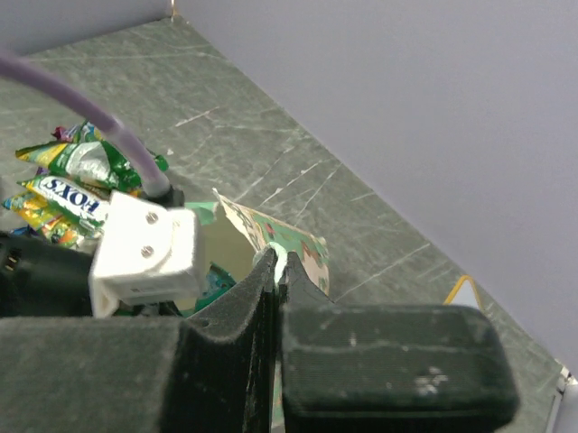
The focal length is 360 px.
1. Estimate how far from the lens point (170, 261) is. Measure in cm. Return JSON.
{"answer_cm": 16.6}
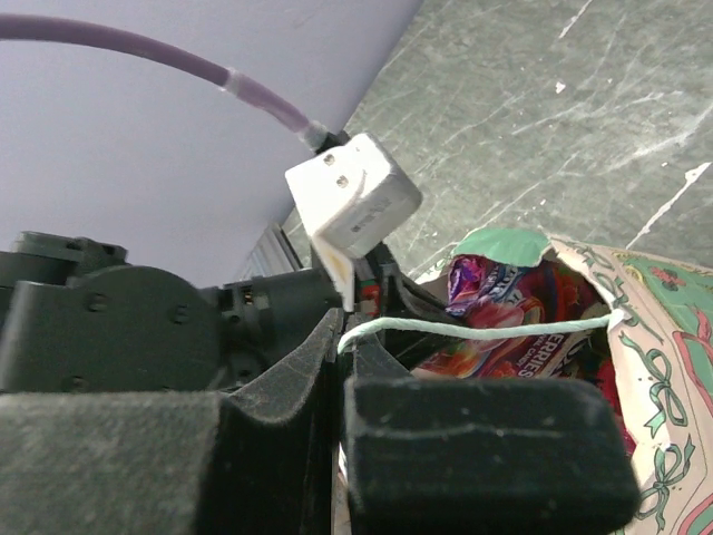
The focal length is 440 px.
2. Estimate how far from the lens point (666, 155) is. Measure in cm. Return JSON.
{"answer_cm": 40.2}
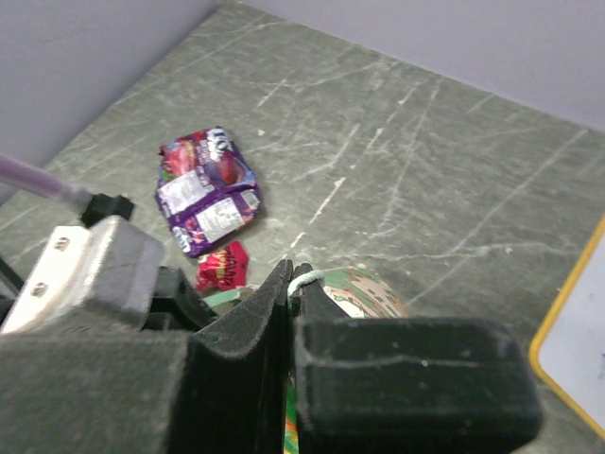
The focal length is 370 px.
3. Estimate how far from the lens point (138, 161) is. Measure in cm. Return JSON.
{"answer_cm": 67.1}
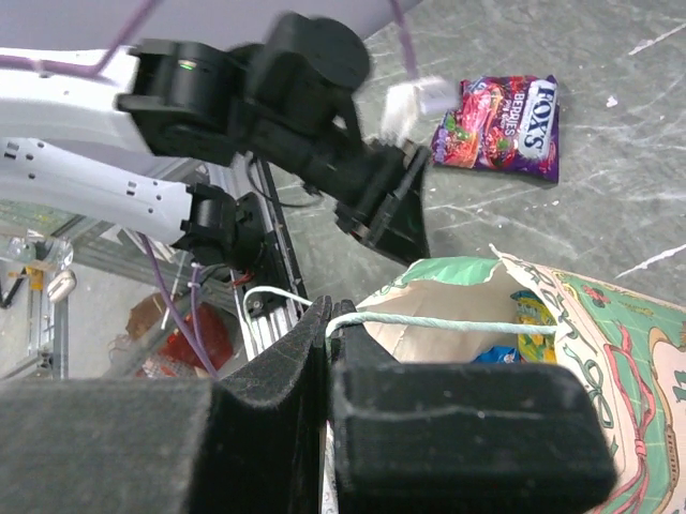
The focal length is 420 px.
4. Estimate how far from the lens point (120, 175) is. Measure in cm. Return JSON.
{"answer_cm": 44.3}
